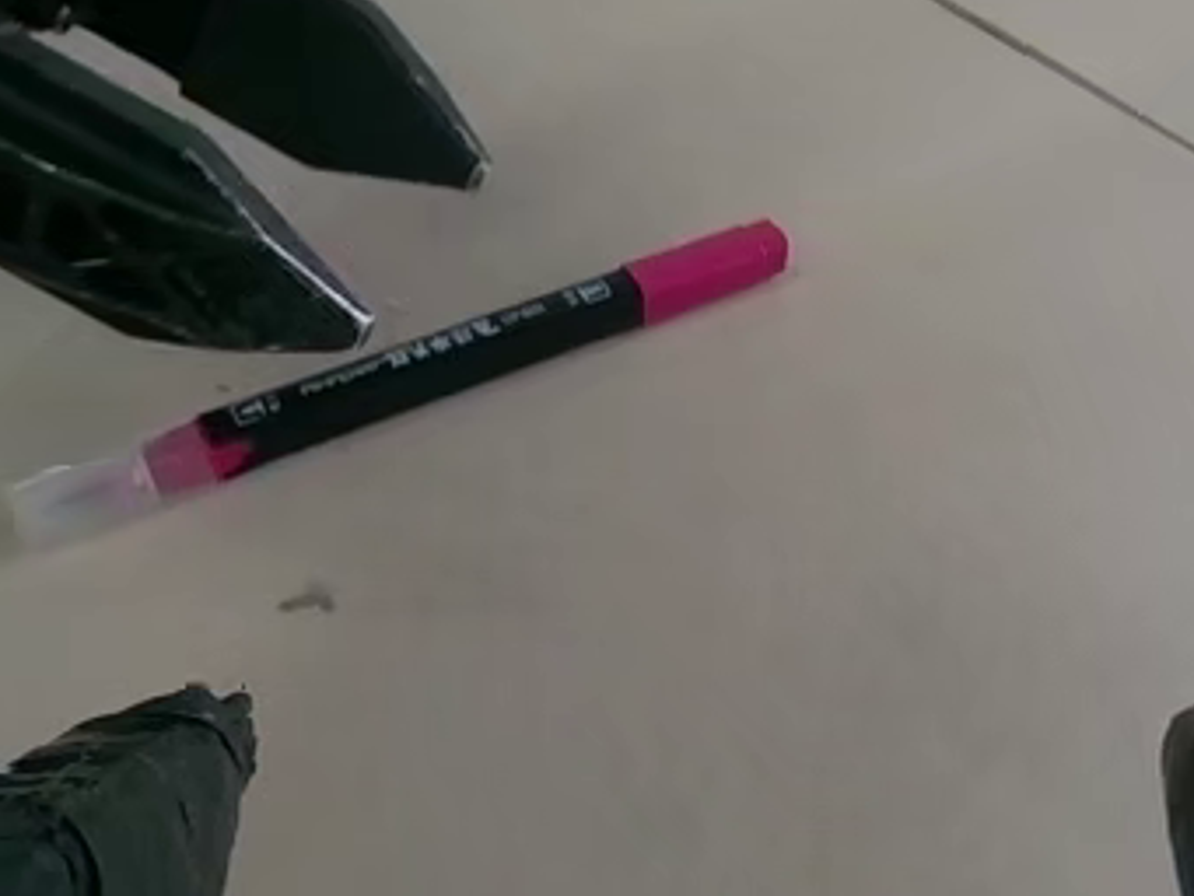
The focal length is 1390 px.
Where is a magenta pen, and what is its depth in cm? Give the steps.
Location: (239, 439)
Opposite edges: (19, 520), (784, 237)
Size in the image = √((784 − 19)² + (520 − 237)²) = 816 px
Actual size ≈ 14.7 cm
Depth = focal length × actual size / size in the image = 1390 × 14.7 / 816 = 25.0 cm
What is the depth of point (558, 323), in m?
0.248
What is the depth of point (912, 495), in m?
0.229
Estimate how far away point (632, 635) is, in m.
0.213
